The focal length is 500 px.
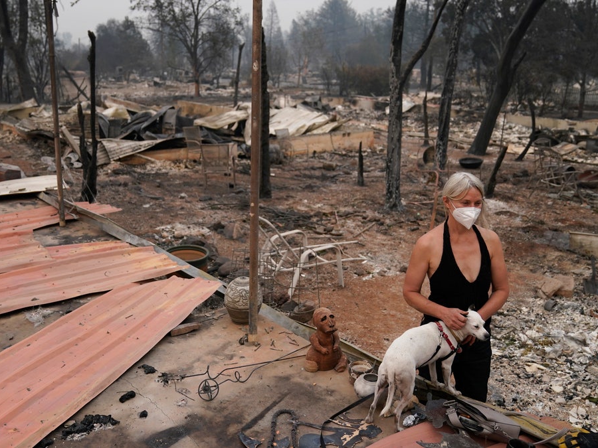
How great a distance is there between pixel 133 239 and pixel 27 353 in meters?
2.66

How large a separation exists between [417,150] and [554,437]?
54.9 feet

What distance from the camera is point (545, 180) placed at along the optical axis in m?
12.7

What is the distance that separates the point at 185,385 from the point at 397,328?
3302 mm

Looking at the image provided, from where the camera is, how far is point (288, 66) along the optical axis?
74.9 m

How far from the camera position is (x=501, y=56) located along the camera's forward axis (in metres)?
15.5

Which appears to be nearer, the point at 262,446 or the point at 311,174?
the point at 262,446

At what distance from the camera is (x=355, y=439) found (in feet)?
9.80

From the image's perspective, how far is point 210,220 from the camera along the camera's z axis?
10.0m

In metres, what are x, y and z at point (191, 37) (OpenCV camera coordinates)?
(-7.17, -12.39, 33.18)

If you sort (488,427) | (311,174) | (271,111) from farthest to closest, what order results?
(271,111)
(311,174)
(488,427)

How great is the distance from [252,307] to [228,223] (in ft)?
19.4

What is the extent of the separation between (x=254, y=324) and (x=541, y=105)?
2728cm

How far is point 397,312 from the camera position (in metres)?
6.59

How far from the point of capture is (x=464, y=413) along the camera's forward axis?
9.57ft

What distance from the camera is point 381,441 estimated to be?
9.27ft

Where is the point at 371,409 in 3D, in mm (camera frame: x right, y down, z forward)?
(444, 1148, 3105)

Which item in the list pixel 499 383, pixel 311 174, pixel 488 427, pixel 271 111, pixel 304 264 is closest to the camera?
pixel 488 427

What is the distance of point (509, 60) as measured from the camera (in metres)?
15.4

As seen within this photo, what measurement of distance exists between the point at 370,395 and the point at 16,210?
6.42 metres

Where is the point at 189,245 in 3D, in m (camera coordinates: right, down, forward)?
(-1.47, 0.30, 6.72)

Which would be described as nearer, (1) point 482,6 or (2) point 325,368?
(2) point 325,368
